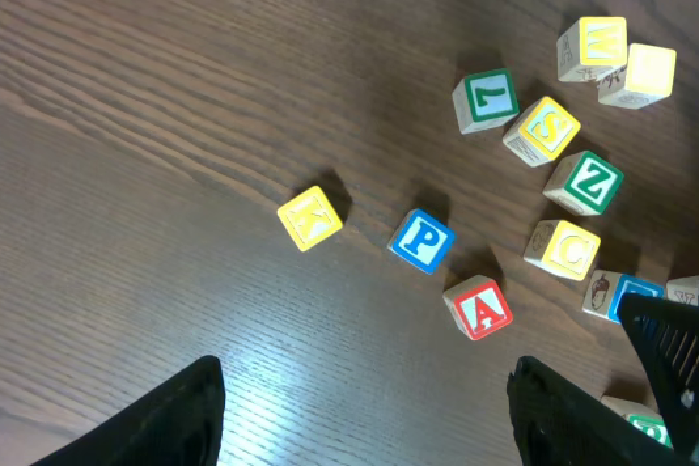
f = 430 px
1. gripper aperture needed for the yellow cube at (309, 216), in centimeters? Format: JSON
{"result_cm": 2.9}
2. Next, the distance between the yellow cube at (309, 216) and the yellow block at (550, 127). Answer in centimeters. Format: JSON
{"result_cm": 15.9}
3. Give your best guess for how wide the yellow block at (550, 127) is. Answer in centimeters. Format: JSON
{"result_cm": 2.9}
